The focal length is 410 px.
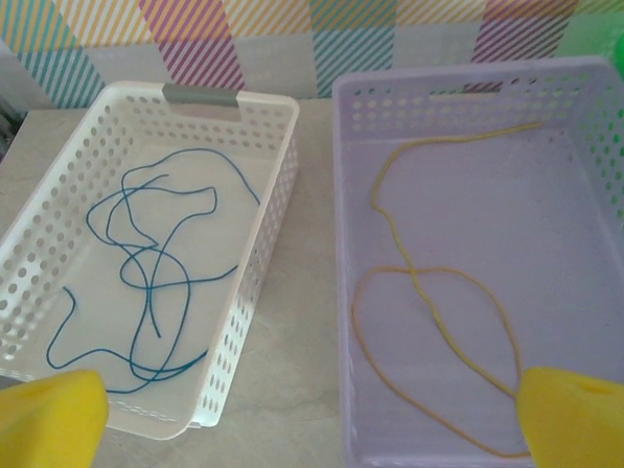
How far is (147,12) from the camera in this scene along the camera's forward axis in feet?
1.391

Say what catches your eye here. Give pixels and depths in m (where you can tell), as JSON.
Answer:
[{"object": "blue cable", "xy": [149, 282]}, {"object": "orange cable", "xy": [416, 275]}, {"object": "purple basket", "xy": [340, 246], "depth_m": 0.301}, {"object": "white basket", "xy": [277, 183], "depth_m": 0.346}]

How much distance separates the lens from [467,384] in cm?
32.1

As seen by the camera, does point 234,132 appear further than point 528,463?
Yes

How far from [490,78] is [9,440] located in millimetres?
424

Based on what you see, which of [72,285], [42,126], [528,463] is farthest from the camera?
[42,126]

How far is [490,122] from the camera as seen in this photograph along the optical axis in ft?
1.409

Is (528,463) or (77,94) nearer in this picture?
(528,463)

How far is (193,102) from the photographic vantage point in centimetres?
40.6

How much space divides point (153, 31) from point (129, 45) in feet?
0.122

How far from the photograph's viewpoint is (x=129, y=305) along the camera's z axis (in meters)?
0.381

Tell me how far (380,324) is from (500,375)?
0.328 ft

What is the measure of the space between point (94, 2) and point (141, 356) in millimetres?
359

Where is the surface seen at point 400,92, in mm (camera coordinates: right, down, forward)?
(86, -137, 398)

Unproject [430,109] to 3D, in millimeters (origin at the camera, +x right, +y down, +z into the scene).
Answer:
(119, -126, 415)

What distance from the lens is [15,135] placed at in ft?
1.816

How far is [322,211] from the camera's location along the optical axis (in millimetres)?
415

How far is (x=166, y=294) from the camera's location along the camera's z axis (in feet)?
1.256
